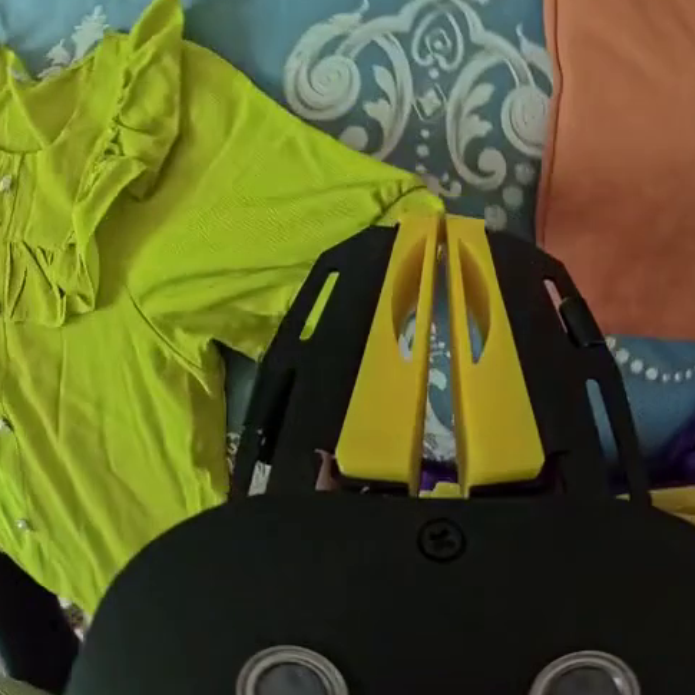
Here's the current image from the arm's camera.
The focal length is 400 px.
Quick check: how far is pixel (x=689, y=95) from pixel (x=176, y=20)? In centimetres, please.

roughly 46.2 centimeters

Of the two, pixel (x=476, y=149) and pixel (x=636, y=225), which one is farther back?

pixel (x=476, y=149)

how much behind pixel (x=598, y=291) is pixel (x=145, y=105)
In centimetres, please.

7.4 centimeters, approximately.

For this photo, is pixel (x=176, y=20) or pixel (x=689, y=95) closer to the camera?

Pixel (x=689, y=95) is closer to the camera.

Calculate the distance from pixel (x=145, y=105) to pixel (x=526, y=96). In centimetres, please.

That's roughly 35.1 centimeters.

